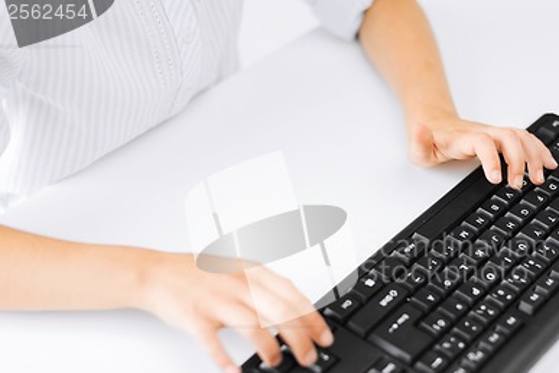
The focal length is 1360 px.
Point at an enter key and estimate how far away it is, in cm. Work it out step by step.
Pixel: (402, 334)
Edges: (371, 333), (432, 339)
Size in pixels = √((432 - 371)² + (339 - 333)²) = 61 px
Real size ≈ 4.2 cm
Depth = focal length · real size / size in pixels = 1360 · 4.2 / 61 = 93.6 cm
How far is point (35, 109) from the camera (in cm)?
115.9
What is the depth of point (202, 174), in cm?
111.2
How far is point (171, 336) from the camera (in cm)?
97.4
